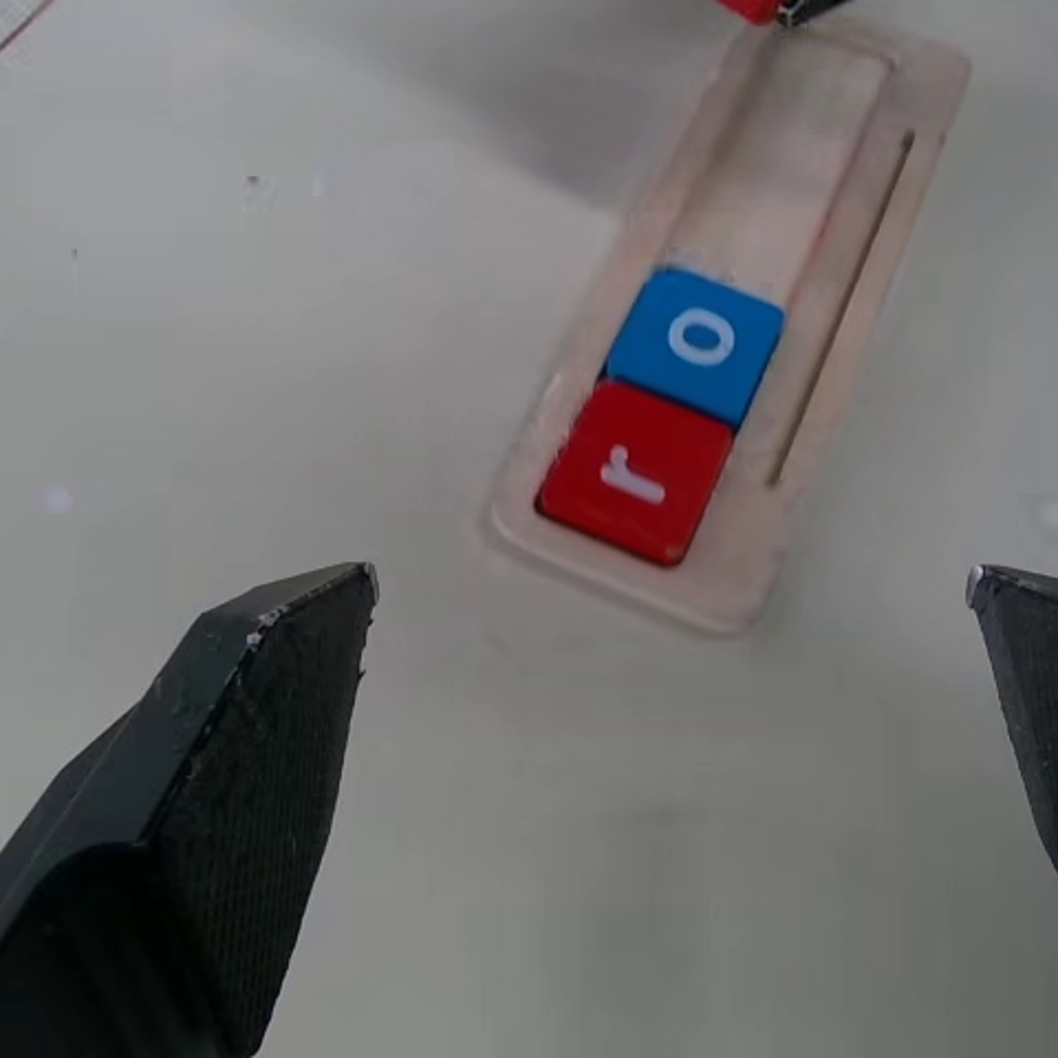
Q1. For my lab report, what is the width of the blue block (cm)? Write numbers in words.
A1. three centimetres

Q2. Could you estimate how far the blue block is from the camera (cm)? Write numbers in words.
A2. nineteen centimetres

